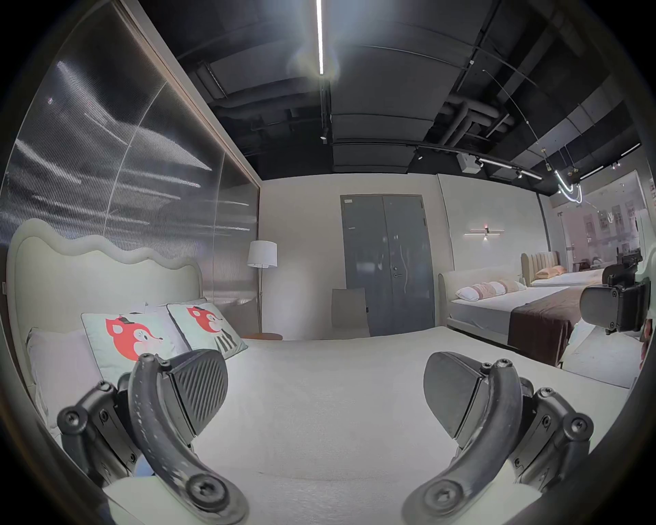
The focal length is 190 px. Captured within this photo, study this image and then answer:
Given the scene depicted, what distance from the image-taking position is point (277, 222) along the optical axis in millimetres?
3045

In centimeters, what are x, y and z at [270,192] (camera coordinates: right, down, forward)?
(-99.8, -119.8, 312.0)

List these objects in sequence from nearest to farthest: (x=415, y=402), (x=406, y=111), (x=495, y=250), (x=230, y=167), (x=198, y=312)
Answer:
1. (x=415, y=402)
2. (x=198, y=312)
3. (x=406, y=111)
4. (x=230, y=167)
5. (x=495, y=250)

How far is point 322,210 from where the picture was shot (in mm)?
3057

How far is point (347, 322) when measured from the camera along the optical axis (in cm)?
197.7

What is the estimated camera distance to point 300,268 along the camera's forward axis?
2.932 m

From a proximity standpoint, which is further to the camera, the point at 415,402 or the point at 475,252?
the point at 475,252

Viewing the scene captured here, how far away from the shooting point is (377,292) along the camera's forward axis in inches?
114.19

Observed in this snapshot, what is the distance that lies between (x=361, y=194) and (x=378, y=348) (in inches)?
102.99

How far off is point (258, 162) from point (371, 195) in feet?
7.218

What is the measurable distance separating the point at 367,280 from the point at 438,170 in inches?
102.23

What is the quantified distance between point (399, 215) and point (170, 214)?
306.8cm

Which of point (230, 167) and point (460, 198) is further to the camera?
point (460, 198)

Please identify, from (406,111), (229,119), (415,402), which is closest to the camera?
(415,402)

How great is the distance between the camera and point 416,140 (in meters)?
2.221

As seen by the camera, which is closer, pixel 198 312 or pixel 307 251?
pixel 198 312

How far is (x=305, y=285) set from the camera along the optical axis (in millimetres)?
2896

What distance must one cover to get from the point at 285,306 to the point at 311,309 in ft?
1.300

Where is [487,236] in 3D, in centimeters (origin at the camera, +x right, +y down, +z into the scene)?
(304.5, -48.8, 290.6)

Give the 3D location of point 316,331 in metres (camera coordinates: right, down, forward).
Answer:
(-0.182, 1.043, 2.800)

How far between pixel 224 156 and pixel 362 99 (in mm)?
1736

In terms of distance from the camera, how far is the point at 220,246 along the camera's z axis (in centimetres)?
191.7

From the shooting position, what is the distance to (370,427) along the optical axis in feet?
1.290
